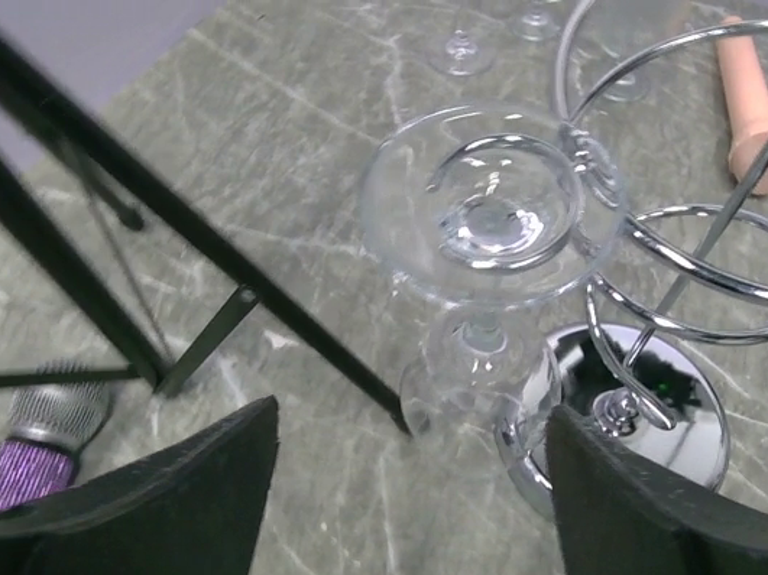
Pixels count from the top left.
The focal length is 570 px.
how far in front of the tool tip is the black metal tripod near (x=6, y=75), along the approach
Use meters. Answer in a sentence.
Along the gripper's pointing direction, the black metal tripod near (x=6, y=75) lies ahead of the fingertips by 0.081 m.
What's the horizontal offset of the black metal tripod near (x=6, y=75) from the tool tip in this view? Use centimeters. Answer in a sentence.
Laterally, the black metal tripod near (x=6, y=75) lies away from the gripper tips by 11.8 cm left.
